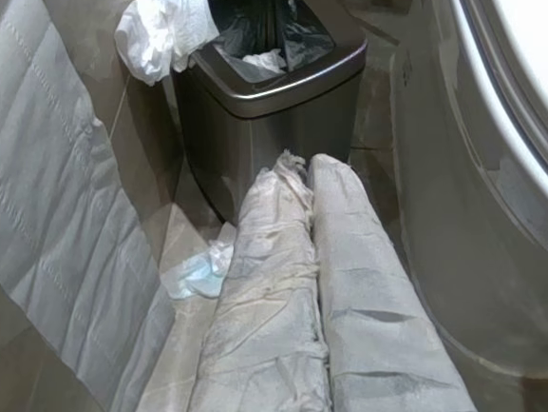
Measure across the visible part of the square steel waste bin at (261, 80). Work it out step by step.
Real size ≈ 22.0 cm
Edges: (176, 100), (365, 56)
Apparent size = √((365 − 176)² + (100 − 56)²) = 194 px
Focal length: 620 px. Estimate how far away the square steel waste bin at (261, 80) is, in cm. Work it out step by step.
Depth = focal length × real size / apparent size = 620 × 22.0 / 194 = 70.3 cm
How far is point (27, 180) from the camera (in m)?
0.229
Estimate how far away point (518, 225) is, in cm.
45.0
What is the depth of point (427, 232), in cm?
72.5
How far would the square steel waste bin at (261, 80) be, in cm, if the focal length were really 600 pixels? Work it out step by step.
Depth = focal length × real size / apparent size = 600 × 22.0 / 194 = 68.0 cm
